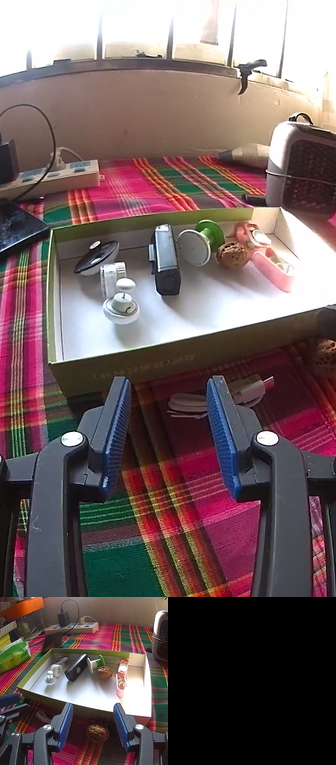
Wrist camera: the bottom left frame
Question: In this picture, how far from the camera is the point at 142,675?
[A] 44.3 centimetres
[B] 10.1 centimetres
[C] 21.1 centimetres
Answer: [C] 21.1 centimetres

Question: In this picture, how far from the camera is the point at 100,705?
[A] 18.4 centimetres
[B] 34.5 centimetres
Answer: [A] 18.4 centimetres

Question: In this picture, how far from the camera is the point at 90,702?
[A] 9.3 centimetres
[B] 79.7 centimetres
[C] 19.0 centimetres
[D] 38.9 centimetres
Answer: [C] 19.0 centimetres

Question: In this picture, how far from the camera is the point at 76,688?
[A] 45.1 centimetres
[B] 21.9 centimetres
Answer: [B] 21.9 centimetres

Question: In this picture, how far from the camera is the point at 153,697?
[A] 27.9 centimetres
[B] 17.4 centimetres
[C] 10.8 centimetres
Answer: [B] 17.4 centimetres

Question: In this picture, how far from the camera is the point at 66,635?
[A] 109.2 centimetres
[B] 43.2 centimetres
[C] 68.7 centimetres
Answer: [B] 43.2 centimetres

